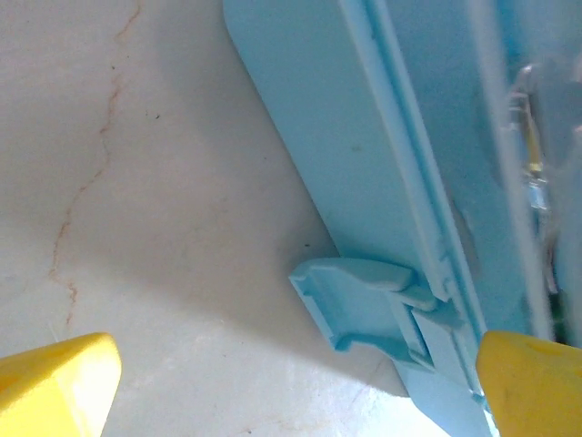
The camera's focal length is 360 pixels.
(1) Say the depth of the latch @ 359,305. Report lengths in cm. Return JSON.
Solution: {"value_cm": 14.3}
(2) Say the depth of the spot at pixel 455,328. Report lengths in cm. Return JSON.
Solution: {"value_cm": 10.9}
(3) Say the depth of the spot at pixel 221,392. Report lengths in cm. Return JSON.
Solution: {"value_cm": 14.7}
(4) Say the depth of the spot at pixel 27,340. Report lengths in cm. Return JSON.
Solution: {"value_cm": 10.9}
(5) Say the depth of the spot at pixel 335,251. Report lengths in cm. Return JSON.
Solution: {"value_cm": 16.4}
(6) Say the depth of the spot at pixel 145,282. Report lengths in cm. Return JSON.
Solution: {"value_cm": 12.3}
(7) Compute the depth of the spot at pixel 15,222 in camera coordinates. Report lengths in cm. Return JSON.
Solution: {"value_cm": 10.1}
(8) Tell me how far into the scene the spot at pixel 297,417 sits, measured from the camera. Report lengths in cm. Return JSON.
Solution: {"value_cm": 17.2}
